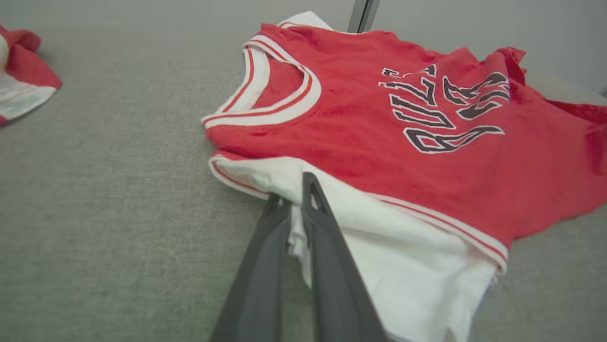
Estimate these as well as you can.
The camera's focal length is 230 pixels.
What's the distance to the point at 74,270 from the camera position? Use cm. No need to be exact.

Around 10 cm

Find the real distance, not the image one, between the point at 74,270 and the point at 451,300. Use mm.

Around 176 mm

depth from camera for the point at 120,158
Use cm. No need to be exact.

Around 14 cm

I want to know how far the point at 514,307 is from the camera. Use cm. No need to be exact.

Around 12 cm

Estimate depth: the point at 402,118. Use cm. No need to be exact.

Around 19 cm

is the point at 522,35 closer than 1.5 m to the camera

Yes

